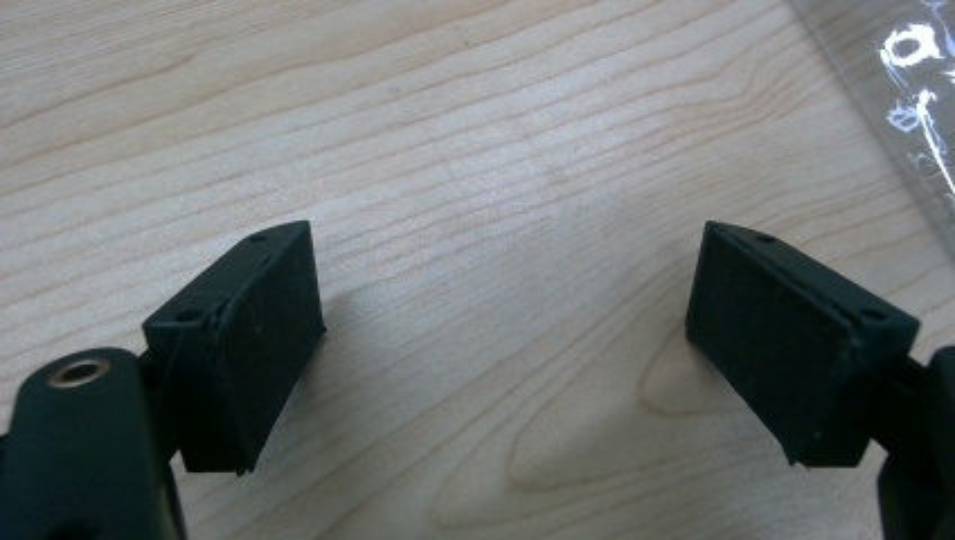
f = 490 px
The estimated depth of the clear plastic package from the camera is 13.5 centimetres.
